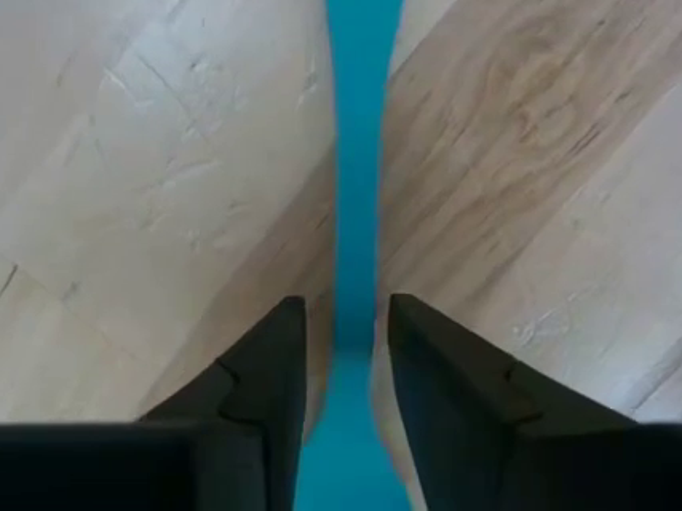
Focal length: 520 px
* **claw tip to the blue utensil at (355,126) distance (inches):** 1.6
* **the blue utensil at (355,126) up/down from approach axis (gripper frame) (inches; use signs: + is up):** 1.5
